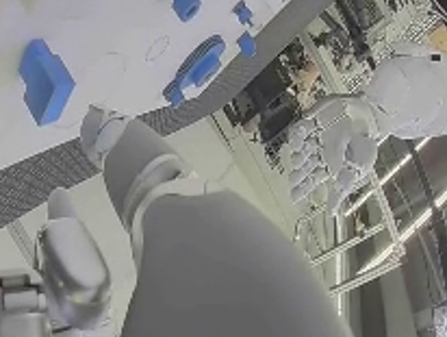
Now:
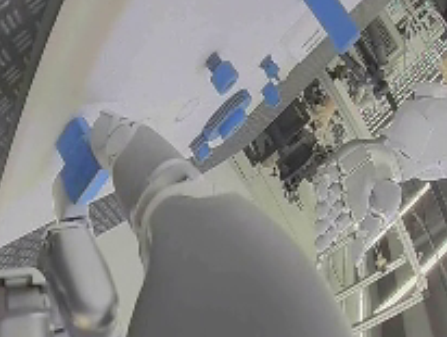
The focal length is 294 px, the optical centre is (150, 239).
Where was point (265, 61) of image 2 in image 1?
[238, 6]
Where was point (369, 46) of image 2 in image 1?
[352, 9]
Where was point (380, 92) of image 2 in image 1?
[362, 55]
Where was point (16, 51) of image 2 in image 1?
out of view
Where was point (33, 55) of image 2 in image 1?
out of view
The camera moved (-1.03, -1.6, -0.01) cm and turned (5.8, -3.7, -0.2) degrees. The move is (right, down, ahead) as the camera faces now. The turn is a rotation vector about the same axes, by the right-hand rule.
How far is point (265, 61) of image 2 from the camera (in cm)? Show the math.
In image 1: (238, 6)
Lens distortion: too large to triangulate
Depth: about 24.6 cm
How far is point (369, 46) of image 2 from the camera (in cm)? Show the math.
In image 1: (352, 9)
Lens distortion: too large to triangulate
Depth: about 64.7 cm
